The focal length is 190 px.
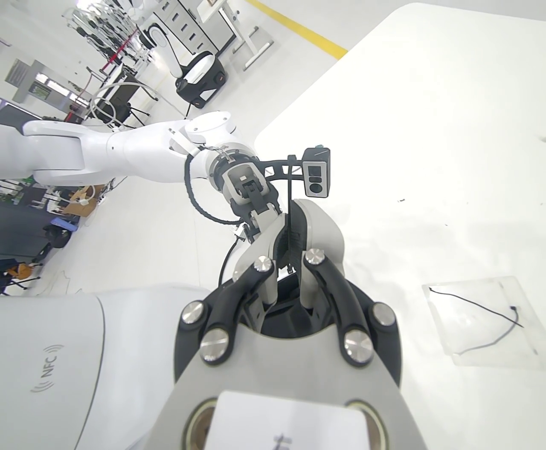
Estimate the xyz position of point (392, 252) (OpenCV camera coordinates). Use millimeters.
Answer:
(183, 75, 335)

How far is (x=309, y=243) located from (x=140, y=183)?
351.8 cm

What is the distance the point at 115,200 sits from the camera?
10.133 ft

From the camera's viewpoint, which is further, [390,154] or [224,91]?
[224,91]

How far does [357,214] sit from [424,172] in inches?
5.62

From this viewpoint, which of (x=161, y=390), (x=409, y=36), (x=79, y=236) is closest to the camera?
(x=161, y=390)

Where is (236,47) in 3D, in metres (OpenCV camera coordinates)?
(-0.766, -2.338, 2.726)

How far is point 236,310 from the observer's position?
6.9 cm

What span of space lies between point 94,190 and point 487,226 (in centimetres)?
499.9

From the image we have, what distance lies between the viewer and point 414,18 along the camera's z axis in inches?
19.30

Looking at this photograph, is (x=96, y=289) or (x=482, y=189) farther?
(x=96, y=289)

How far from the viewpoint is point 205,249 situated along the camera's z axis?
62.73 inches

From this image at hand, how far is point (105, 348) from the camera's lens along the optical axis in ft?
0.756

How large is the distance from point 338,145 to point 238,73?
8.614 feet

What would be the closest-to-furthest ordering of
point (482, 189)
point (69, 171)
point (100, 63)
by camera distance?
point (482, 189)
point (69, 171)
point (100, 63)

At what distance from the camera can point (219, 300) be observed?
0.071 m

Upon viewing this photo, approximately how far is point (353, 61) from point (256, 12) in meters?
3.366

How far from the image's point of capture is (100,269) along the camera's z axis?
2496 millimetres

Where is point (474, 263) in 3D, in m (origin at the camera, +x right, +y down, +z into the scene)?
(0.271, 0.078, 0.278)

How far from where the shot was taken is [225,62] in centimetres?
274.7

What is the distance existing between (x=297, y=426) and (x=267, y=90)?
2.332 meters

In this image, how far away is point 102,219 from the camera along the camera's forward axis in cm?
309.6

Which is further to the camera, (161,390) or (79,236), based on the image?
(79,236)
